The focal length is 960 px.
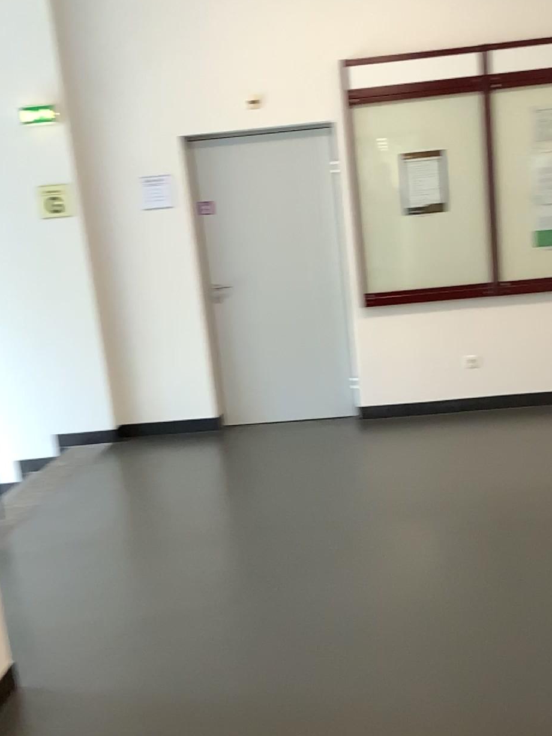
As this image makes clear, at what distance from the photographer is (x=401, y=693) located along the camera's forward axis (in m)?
3.01

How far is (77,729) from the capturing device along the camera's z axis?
301 centimetres

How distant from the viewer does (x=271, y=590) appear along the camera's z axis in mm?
3928

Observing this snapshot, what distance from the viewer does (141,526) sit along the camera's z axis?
4826 mm

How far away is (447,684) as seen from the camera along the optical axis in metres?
3.03

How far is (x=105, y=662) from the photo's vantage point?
11.3 feet

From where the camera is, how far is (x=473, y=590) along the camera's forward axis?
12.1 feet

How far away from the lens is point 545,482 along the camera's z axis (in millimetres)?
4876
